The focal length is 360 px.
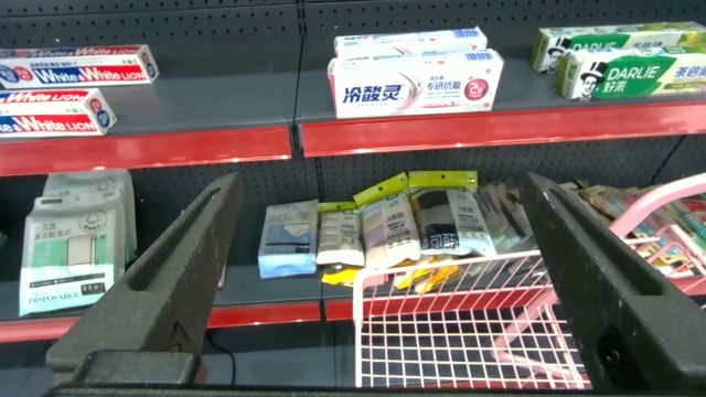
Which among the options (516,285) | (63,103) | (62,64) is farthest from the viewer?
(516,285)

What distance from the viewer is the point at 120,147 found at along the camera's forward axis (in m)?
0.43

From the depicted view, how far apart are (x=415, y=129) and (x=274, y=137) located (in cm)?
16.6

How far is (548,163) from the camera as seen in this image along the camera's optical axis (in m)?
0.90

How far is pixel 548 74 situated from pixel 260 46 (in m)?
0.45

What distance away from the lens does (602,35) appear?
19.41 inches

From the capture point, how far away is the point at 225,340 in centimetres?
107.2

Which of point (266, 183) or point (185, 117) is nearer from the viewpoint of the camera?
point (185, 117)

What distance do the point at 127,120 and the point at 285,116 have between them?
192 mm

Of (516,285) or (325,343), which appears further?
(325,343)

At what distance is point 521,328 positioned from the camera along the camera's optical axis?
70.7 cm

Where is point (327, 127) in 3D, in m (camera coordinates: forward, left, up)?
(0.428, 0.031, 0.081)

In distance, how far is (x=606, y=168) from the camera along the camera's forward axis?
3.031 feet

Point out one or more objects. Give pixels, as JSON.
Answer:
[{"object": "pink wire cart", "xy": [463, 331]}]

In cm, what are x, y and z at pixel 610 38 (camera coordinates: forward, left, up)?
(49.5, -34.4, 21.3)

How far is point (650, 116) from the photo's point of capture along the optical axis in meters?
0.46

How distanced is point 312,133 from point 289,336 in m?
0.83

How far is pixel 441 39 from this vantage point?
45.4cm
